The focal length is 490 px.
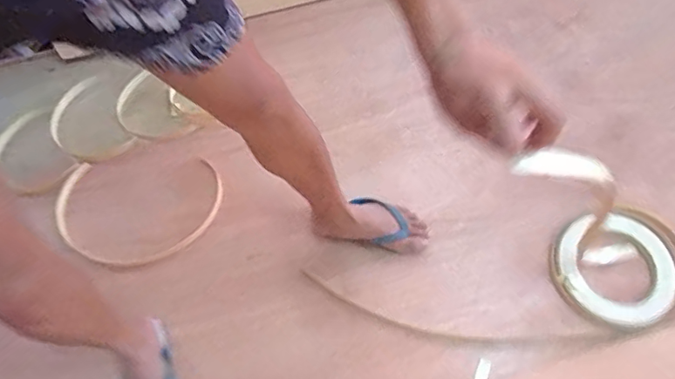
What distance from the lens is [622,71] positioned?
1.300m

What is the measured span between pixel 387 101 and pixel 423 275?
0.455 m

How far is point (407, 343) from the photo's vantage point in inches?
36.72

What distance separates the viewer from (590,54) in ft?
4.371

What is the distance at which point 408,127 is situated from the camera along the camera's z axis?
3.910 feet

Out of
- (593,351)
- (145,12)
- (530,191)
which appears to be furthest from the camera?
(530,191)

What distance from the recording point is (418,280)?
102.0cm

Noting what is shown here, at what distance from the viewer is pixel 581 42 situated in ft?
4.444

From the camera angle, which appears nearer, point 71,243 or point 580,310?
point 580,310

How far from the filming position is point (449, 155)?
113.2cm

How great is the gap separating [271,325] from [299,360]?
9.1 centimetres

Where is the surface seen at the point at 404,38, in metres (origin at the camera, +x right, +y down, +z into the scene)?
(0.168, -0.377, 1.249)

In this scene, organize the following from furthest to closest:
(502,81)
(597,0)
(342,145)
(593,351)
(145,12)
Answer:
(597,0) → (342,145) → (593,351) → (145,12) → (502,81)

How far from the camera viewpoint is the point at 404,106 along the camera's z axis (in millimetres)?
1216

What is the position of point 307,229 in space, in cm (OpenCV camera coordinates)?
(-6.4, 8.7, 106.0)

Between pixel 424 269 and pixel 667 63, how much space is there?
2.944 feet

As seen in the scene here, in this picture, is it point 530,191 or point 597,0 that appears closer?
point 530,191

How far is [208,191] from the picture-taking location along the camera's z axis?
1164 millimetres

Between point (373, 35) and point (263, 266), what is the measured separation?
669 millimetres

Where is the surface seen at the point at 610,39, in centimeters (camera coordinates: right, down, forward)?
(74.8, -41.0, 134.0)

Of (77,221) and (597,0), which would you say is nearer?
(77,221)

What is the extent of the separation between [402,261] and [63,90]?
3.136 ft

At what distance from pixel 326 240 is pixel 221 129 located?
39.1 cm
